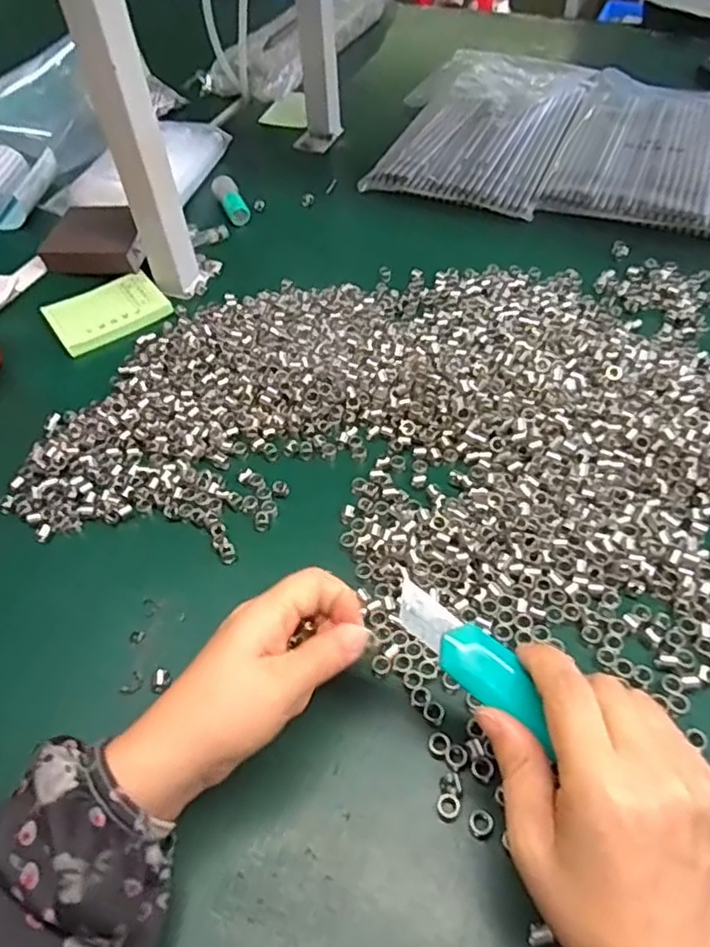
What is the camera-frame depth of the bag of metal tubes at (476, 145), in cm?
76.4
